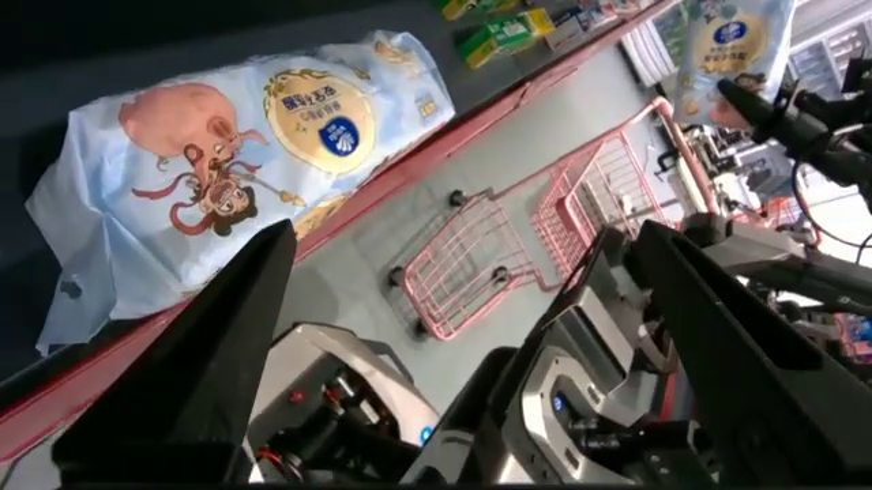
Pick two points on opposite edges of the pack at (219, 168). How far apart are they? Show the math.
Real size: about 23.2 cm
Opposite edges: (46, 239), (441, 78)
Apparent size = sqrt((441 - 46)^2 + (239 - 78)^2) = 427 px
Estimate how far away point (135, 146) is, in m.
0.16
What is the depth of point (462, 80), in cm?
51.6
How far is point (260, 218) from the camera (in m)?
0.19
